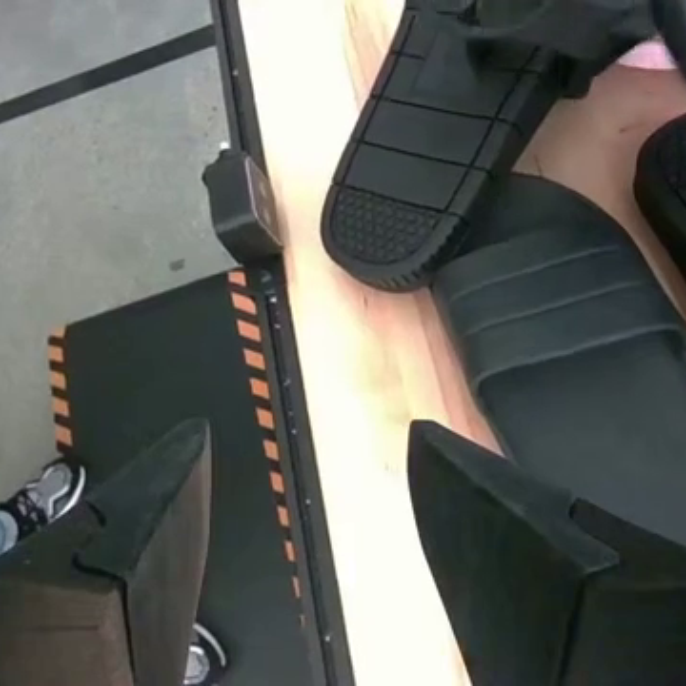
[request] find the forward offset of the black slide located at x=612, y=361 from the fingertips along the gripper's pointing direction
[reply] 13.5 cm
[request] Does the end effector have to travel left to line up with the black slide located at x=612, y=361? (yes/no)
[reply] no
